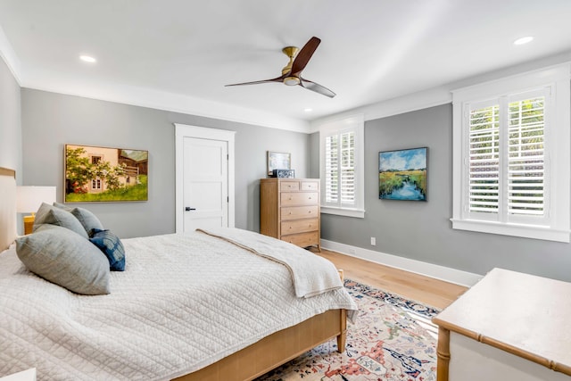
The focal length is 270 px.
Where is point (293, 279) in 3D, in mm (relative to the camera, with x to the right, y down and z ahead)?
(49, 582, 1735)

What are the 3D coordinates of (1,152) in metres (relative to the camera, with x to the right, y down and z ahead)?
(-2.45, -0.33, 2.29)

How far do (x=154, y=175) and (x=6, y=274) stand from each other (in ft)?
8.78

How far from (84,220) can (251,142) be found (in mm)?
3087

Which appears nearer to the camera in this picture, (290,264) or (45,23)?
(290,264)

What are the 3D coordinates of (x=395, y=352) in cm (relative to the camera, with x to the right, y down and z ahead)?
(87, 127, 209)

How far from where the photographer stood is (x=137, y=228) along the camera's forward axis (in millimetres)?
3645

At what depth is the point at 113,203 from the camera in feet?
11.4

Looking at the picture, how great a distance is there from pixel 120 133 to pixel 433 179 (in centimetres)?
427

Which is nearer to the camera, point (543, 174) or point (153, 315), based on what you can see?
point (153, 315)

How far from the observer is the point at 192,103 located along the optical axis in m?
4.05

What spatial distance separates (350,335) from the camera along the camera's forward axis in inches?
90.7

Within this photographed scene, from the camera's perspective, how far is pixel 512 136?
2973 millimetres

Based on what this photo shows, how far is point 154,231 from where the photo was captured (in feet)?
12.4

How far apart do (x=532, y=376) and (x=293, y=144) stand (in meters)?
4.73

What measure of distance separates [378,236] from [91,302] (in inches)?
156

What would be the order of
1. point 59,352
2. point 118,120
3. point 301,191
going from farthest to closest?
point 301,191, point 118,120, point 59,352

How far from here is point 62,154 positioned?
10.4 ft

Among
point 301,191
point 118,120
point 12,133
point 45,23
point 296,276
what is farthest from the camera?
point 301,191

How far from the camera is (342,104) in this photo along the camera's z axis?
14.6 ft

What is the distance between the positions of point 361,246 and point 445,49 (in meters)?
3.12

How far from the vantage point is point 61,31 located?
2.29 metres

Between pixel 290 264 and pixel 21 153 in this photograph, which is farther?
pixel 21 153
